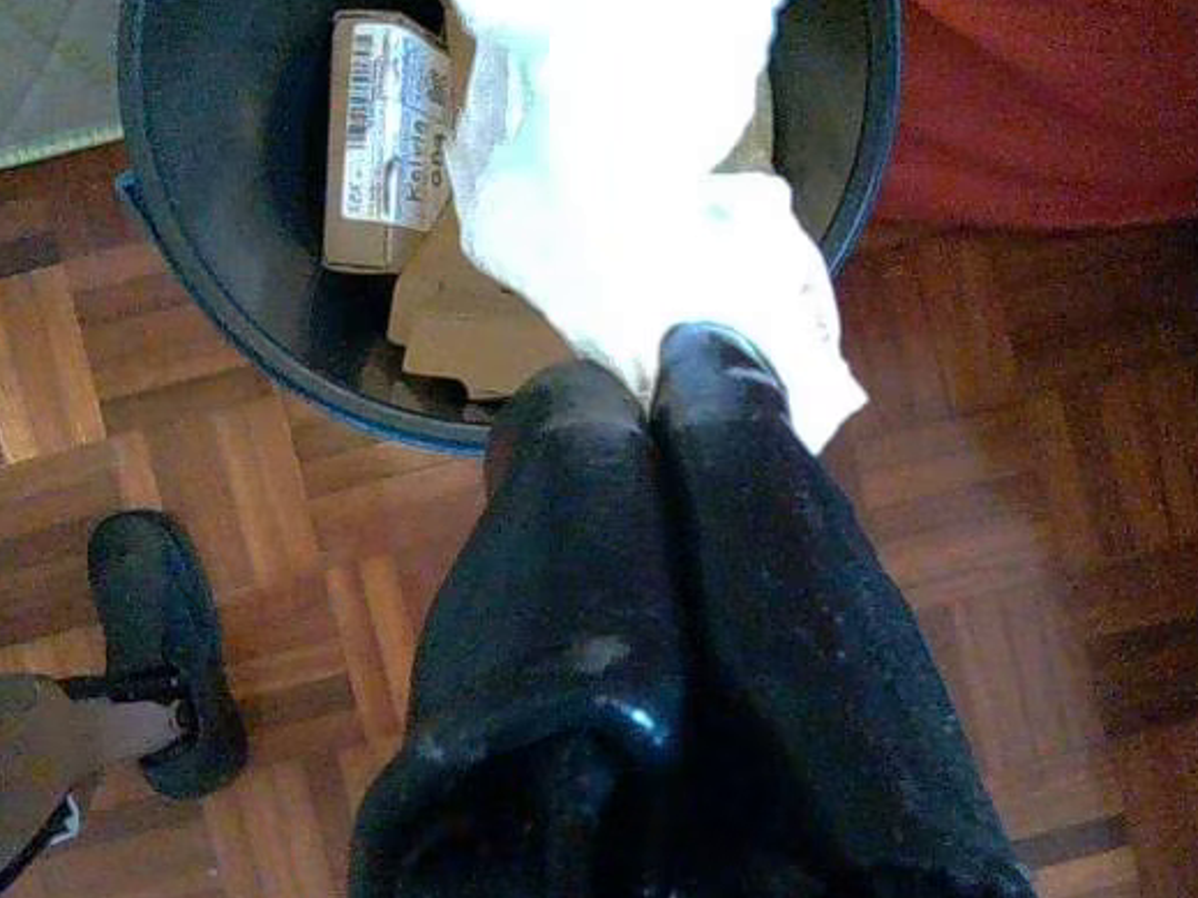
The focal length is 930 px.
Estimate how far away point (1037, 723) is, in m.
0.640
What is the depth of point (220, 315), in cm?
35.9
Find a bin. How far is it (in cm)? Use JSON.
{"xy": [188, 162], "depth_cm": 37.5}
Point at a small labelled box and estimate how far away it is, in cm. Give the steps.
Location: (386, 137)
Opposite edges: (383, 274), (394, 11)
Size in the image = √((394 − 383)² + (274 − 11)²) = 263 px
Actual size ≈ 13.1 cm
Depth = focal length × actual size / size in the image = 930 × 13.1 / 263 = 46.3 cm
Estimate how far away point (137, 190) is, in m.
0.353
